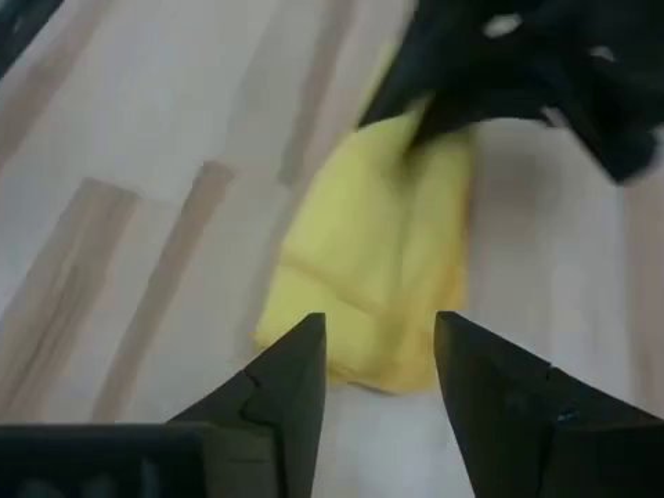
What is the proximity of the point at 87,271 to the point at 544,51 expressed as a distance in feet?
0.673

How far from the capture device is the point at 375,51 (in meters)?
0.293

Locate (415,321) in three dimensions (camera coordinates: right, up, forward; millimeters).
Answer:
(38, -33, 202)

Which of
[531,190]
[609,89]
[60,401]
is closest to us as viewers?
[609,89]

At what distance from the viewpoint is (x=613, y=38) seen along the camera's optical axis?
13.1cm

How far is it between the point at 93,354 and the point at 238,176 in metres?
0.107

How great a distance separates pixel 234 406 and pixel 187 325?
0.143m

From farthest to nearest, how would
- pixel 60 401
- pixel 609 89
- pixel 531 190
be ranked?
pixel 531 190 → pixel 60 401 → pixel 609 89

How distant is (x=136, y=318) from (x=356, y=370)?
3.82 inches

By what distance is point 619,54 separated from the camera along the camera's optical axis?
131 millimetres

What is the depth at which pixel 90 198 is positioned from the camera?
8.38 inches

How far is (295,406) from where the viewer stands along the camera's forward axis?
6.7 centimetres

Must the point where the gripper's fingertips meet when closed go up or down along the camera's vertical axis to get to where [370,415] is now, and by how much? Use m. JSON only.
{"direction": "down", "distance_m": 0.053}

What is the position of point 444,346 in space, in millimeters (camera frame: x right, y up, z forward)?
(24, -21, 97)

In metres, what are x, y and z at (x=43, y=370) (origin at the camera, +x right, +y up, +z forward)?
(-0.115, -0.048, 0.178)

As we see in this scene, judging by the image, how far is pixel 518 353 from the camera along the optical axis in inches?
3.14

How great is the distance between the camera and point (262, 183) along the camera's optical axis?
0.769ft

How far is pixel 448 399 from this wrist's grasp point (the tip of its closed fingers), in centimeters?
2.3

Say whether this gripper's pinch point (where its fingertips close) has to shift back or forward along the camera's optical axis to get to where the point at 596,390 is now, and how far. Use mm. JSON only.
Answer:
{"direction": "back", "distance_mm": 45}

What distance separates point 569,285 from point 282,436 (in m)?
0.229

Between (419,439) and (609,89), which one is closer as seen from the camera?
(609,89)

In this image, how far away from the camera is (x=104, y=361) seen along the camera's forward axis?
0.604 ft

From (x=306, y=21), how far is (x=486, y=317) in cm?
21.6

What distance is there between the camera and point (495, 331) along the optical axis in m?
0.224

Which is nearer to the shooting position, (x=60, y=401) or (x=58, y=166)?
(x=60, y=401)

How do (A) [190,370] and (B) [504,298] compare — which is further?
(B) [504,298]

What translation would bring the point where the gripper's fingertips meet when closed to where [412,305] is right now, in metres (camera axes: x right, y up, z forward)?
(0.025, -0.006, 0.094)
